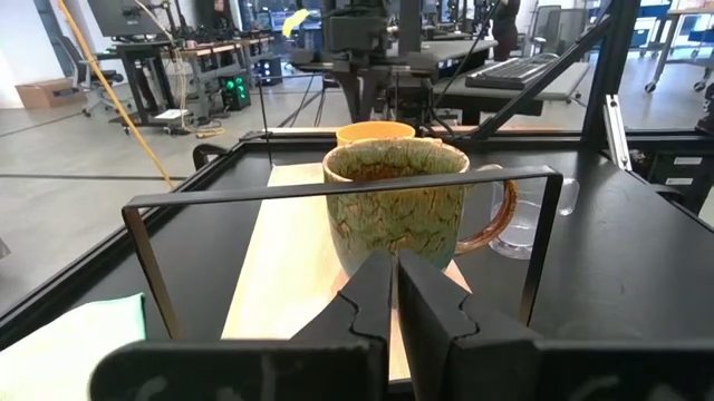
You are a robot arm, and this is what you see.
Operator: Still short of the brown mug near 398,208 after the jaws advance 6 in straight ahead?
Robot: No.
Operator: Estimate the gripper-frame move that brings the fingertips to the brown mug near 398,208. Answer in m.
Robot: Right 0.013 m, then down 0.021 m, then forward 0.106 m.
